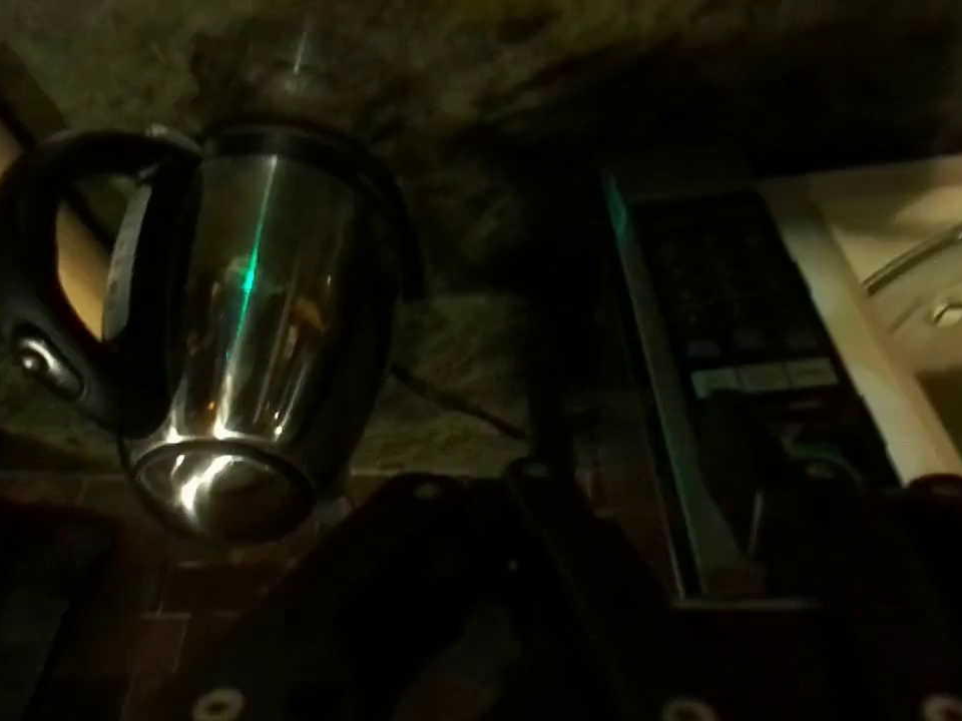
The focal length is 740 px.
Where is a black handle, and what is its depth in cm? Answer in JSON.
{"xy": [107, 374], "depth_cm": 31.1}
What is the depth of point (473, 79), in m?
0.43
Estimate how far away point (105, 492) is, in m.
0.71
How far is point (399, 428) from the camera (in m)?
0.70
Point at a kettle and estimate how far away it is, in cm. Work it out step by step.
Pixel: (227, 377)
Opposite edges: (9, 344), (390, 325)
Size in the image = √((390 - 9)² + (344 - 325)²) = 381 px
True size ≈ 18.4 cm
Depth = focal length · true size / size in the image = 740 · 18.4 / 381 = 35.7 cm
